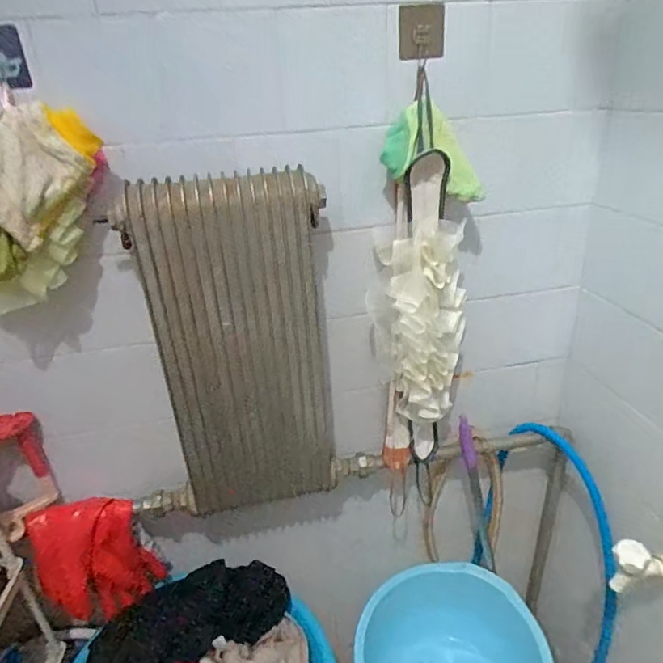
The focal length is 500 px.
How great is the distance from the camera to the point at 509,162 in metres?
0.80

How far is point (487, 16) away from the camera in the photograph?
2.292ft

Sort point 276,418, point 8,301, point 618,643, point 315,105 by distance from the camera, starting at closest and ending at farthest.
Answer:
point 8,301
point 315,105
point 276,418
point 618,643

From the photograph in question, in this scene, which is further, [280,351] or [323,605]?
[323,605]

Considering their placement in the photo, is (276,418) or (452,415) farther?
(452,415)

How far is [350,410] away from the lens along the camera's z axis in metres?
0.96

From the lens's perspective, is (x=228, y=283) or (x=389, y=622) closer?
(x=228, y=283)

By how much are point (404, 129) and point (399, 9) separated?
153mm

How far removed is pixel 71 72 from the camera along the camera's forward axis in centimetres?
64.3

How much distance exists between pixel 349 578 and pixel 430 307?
688 mm

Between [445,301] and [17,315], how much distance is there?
608 millimetres

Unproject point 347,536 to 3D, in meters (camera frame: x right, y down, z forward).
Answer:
(0.034, 0.448, 1.090)

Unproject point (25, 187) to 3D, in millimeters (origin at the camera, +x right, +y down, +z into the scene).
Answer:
(-362, -170, 591)

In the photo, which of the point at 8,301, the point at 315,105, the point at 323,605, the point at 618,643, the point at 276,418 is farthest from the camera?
the point at 323,605

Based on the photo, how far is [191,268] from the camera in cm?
67.3

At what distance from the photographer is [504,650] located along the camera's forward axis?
95.2 centimetres

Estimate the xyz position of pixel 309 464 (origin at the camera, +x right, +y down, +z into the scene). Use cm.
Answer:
(-3.9, 23.1, 86.8)

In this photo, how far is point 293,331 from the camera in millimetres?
753

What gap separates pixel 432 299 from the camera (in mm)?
783

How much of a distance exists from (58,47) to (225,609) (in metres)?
0.91

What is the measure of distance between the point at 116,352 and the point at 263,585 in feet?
1.67

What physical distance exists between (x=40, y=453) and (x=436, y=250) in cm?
74.2

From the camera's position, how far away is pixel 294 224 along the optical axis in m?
0.68
